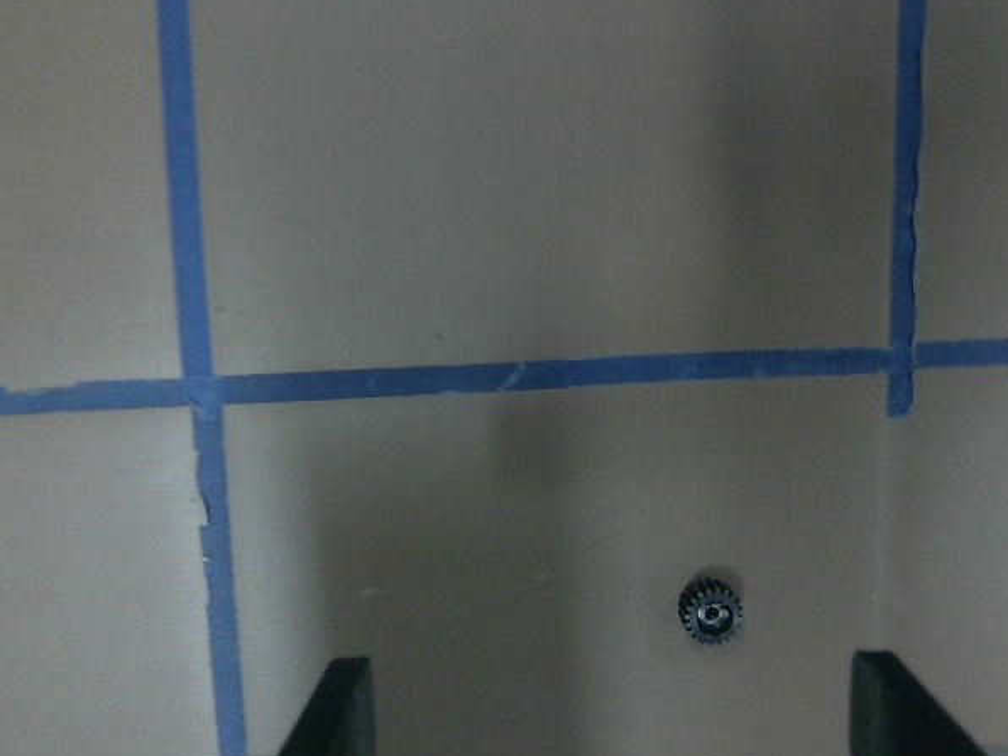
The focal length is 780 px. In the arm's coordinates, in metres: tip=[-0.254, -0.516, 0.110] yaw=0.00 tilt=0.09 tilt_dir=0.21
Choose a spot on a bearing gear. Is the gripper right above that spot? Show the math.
Bearing gear: pixel (712, 614)
Where the gripper would land: (554, 521)
Error right in the picture ≈ 0.057 m
Error up in the picture ≈ -0.036 m
Picture right, in the arm's axes = (cos(yaw), sin(yaw)) = (cos(0.00), sin(0.00)) = (1.000, 0.000)
Picture up, in the arm's axes = (-sin(yaw), cos(yaw)) = (0.000, 1.000)
Move = error right · picture right + error up · picture up = 0.057 · (1.000, 0.000) + (-0.036) · (0.000, 1.000) = (0.057, -0.036) m
New position = tip + move = (-0.254, -0.516) + (0.057, -0.036) = (-0.197, -0.552) m
Distance to move = √(0.057² + (-0.036)²) = 0.067 m
Lined up (within 0.02 m)? 0.067 ≥ 0.02, so no
